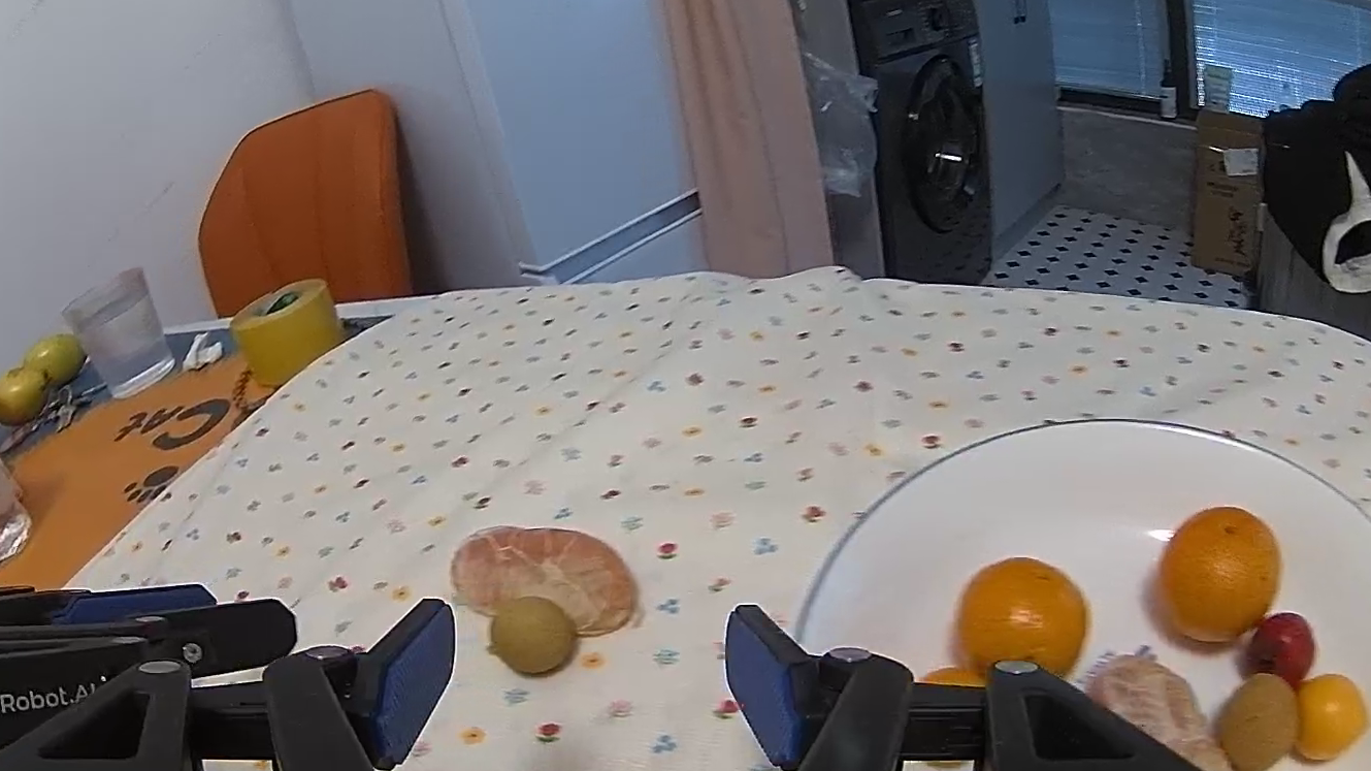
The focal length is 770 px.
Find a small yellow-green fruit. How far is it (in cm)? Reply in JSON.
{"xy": [530, 634], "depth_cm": 24.4}
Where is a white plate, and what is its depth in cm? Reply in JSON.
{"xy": [874, 516], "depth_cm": 22.0}
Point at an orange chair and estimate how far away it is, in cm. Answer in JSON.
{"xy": [301, 195], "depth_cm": 115.6}
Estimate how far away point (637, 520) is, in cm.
30.5
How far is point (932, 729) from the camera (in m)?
0.09
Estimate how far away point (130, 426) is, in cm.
55.1
